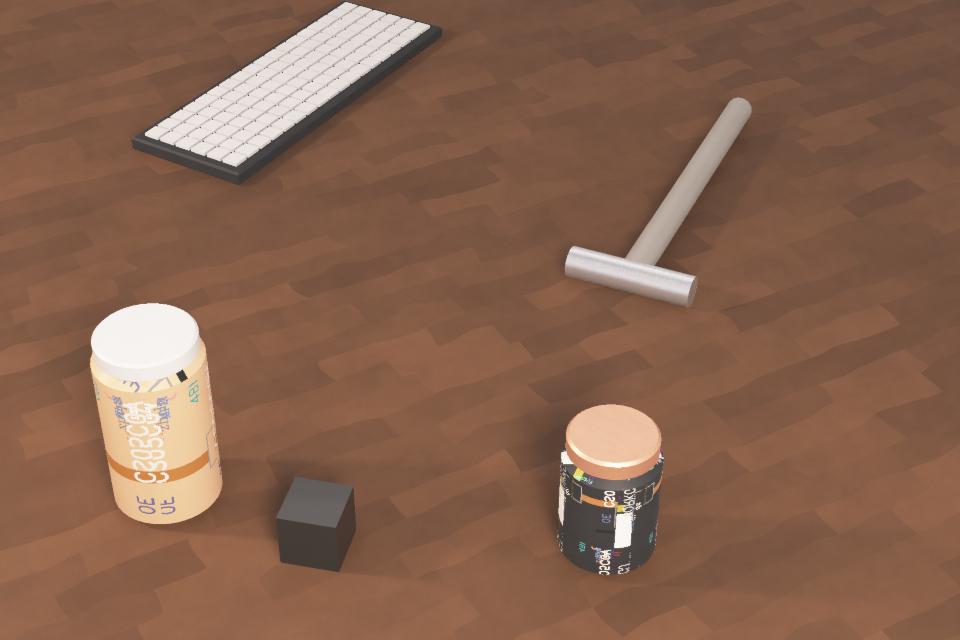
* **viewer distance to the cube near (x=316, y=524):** 1.06 m
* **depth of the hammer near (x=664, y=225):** 1.39 m
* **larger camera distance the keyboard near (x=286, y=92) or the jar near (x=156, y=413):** The keyboard
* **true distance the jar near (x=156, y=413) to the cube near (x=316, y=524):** 0.13 m
